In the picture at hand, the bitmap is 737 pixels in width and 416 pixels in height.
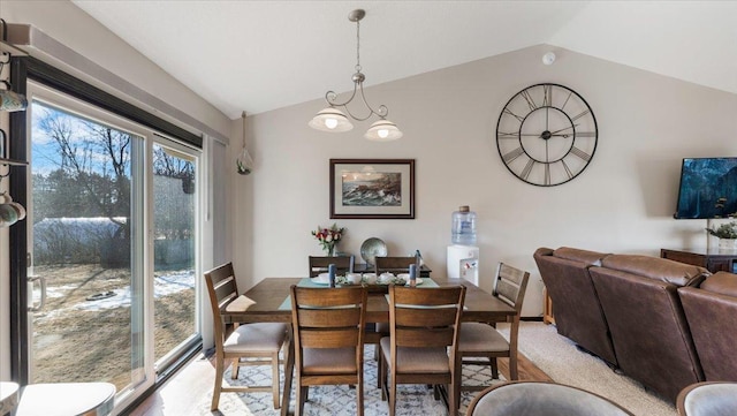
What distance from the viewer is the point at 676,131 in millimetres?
3850

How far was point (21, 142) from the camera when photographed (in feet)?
4.80

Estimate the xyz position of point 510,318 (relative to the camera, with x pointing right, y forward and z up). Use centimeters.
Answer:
(87, 196, -68)

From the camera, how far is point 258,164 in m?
3.83

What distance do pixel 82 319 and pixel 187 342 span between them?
1296mm

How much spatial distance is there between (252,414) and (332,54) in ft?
9.53

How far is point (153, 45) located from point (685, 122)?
18.2 ft

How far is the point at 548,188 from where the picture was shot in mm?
3881

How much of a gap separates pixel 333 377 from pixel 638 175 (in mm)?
4234

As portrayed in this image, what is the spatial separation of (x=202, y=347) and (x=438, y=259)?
2.69 m

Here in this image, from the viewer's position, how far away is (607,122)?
12.6 feet

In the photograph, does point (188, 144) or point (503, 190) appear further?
point (503, 190)

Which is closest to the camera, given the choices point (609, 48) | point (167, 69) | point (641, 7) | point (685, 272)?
point (685, 272)

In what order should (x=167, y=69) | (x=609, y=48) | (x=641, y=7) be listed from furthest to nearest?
(x=609, y=48) → (x=641, y=7) → (x=167, y=69)

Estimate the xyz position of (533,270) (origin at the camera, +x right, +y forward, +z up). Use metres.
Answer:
(2.01, 3.88, -0.76)

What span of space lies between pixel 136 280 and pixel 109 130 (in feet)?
3.52

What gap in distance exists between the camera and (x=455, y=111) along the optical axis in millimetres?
3867

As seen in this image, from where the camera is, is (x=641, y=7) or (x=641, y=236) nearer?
(x=641, y=7)

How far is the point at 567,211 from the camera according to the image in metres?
3.88

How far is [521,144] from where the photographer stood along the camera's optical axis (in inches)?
152

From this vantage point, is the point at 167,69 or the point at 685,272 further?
the point at 167,69

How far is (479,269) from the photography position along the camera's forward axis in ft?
12.6

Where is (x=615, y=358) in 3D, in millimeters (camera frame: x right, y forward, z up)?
(2010, 2594, -1227)
